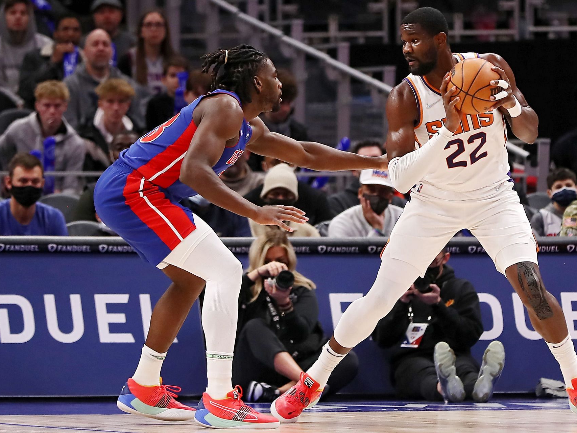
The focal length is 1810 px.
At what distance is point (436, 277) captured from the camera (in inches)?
497

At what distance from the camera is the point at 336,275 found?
1291cm

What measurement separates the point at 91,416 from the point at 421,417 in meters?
1.89

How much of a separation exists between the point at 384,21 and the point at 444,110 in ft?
52.3

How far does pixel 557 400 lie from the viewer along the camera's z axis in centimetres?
1198

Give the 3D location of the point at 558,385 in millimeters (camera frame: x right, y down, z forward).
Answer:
(1852, 1159, 12409)

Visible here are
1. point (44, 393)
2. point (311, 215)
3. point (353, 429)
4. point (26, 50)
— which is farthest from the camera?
point (26, 50)

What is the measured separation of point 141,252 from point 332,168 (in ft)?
5.10

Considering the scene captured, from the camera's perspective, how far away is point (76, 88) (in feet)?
64.6

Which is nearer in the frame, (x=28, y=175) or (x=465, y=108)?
(x=465, y=108)

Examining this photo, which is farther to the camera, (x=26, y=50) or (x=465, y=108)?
(x=26, y=50)

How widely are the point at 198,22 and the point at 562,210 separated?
913 cm

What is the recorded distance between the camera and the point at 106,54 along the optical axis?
1949cm

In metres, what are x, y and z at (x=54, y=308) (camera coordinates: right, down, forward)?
(-1.61, 0.63, 12.41)

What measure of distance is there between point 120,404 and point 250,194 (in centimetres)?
582

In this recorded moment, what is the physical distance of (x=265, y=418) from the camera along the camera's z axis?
8.96 meters

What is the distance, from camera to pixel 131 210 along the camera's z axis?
9080 millimetres

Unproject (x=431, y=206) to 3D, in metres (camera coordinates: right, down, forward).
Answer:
(0.77, -0.05, 9.71)

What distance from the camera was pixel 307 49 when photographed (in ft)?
68.5

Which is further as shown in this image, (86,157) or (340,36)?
(340,36)

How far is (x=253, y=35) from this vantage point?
22032 millimetres

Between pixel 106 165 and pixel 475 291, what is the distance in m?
6.00

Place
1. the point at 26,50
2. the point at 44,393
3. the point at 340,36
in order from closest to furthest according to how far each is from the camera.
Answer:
the point at 44,393, the point at 26,50, the point at 340,36
